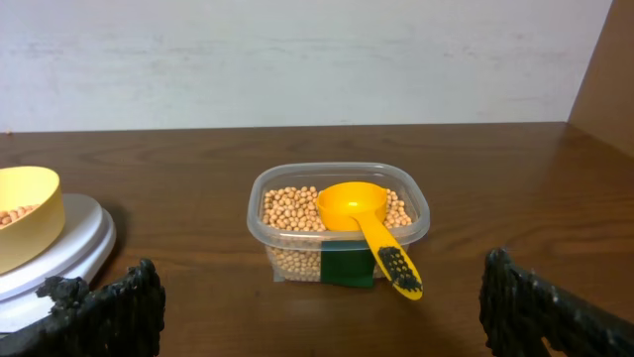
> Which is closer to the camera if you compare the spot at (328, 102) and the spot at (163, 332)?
the spot at (163, 332)
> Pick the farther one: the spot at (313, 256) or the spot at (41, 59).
the spot at (41, 59)
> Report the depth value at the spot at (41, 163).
roughly 50.4 cm
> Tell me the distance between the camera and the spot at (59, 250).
roughly 28.9 cm
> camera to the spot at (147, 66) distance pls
roughly 54.7 cm
